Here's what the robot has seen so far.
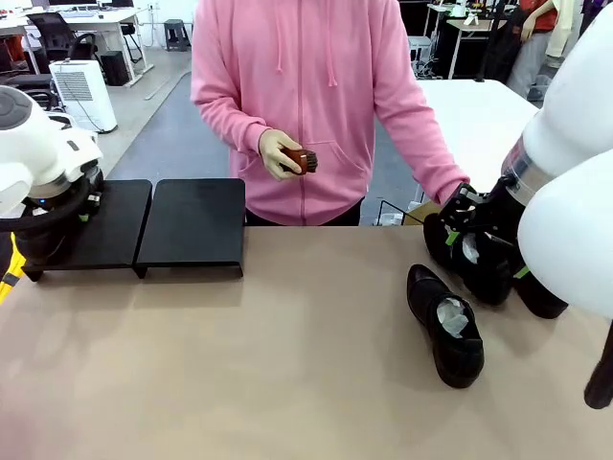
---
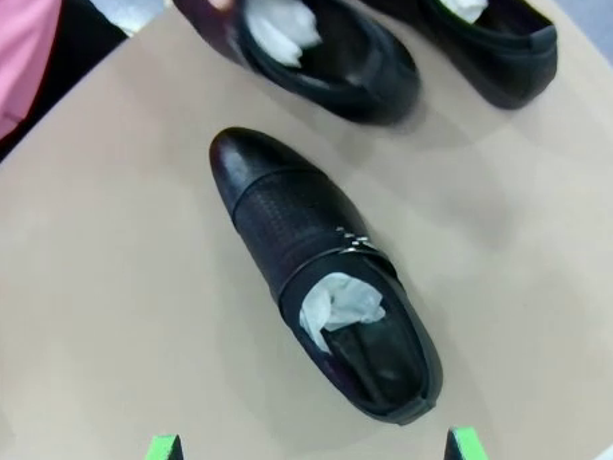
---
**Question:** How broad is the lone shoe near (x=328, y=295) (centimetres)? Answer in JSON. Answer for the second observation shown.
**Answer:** {"answer_cm": 7.4}

